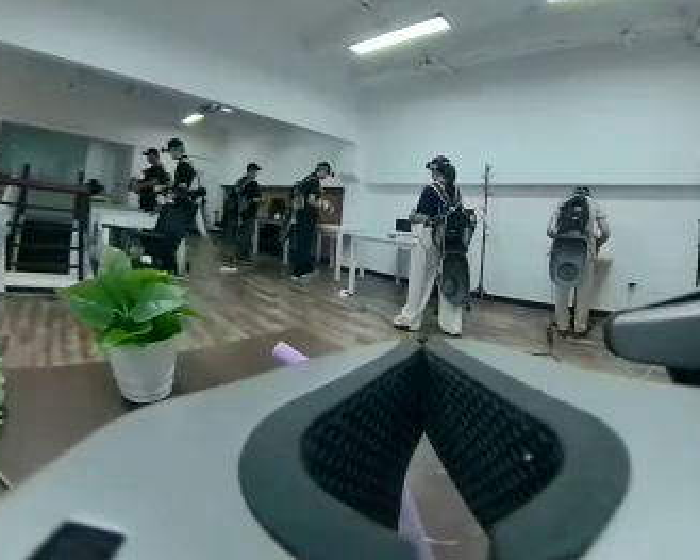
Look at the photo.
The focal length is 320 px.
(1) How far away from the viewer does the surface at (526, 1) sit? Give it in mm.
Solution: 2029mm.
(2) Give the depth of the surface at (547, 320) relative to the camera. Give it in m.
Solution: 2.995m.
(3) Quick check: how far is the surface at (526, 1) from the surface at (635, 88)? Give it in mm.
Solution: 1503mm.
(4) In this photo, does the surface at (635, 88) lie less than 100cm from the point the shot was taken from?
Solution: Nope.
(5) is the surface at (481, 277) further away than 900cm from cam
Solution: Nope.
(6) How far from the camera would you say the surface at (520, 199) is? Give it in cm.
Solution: 322.2cm.
